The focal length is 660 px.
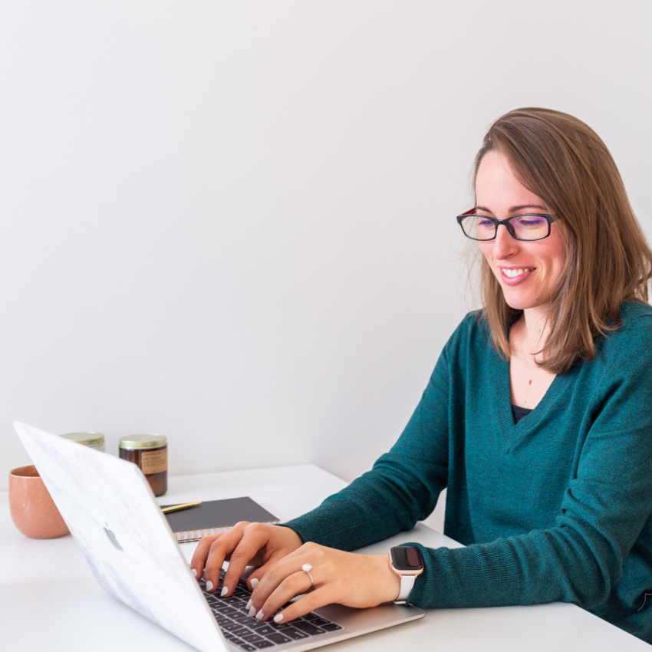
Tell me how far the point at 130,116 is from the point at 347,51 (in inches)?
19.9

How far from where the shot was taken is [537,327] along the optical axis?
1.13m

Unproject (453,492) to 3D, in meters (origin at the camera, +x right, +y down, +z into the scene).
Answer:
(0.23, 0.30, 1.21)

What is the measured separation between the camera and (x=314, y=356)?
1507mm

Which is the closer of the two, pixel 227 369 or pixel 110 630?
pixel 110 630

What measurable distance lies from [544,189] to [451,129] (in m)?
0.67

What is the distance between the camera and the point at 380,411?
159cm

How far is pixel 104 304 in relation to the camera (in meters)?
1.31

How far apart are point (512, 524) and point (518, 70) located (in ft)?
3.72

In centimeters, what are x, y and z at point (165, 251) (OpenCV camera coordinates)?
(-33, -15, 135)

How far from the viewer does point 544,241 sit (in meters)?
1.01

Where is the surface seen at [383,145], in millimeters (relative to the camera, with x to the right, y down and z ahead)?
(132, -417, 1525)

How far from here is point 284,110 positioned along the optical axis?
55.8 inches

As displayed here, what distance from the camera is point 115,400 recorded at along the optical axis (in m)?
1.34

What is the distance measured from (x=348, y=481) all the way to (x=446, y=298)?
0.51 metres

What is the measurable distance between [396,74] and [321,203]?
0.36m

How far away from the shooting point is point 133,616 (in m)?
0.75

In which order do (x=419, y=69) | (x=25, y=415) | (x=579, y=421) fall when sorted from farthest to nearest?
(x=419, y=69), (x=25, y=415), (x=579, y=421)

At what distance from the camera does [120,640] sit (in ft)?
2.27

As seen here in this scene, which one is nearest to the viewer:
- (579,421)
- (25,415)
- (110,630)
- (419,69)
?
(110,630)

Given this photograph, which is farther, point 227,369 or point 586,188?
point 227,369

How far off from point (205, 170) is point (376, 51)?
49 centimetres

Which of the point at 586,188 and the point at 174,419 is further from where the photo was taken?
the point at 174,419
